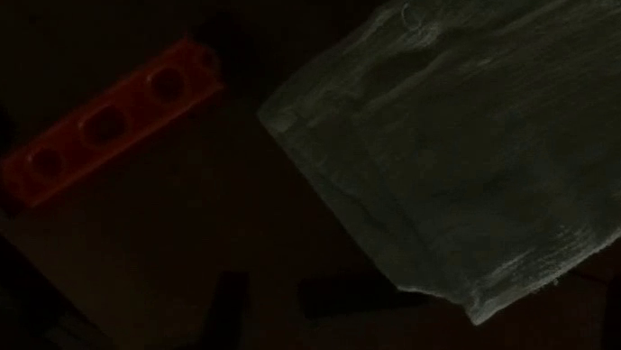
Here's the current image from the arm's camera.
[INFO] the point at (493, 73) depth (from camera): 40.5 cm
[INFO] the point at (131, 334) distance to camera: 52.8 cm
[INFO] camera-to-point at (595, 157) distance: 40.5 cm
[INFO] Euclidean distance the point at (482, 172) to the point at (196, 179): 20.1 cm
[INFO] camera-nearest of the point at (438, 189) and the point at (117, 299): the point at (438, 189)
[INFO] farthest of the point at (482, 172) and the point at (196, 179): the point at (196, 179)
